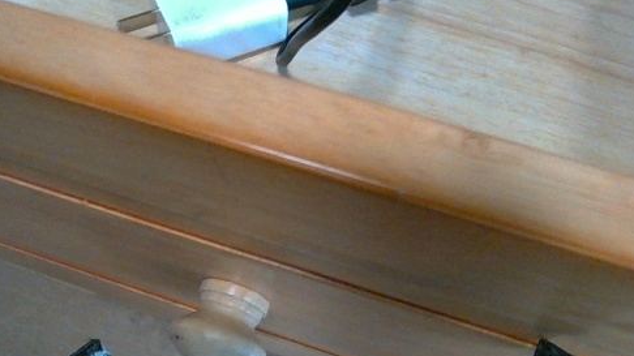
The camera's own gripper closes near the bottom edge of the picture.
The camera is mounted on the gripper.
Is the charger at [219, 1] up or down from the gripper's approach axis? up
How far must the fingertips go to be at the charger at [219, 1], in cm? 12 centimeters
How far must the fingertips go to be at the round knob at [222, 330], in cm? 2 centimeters
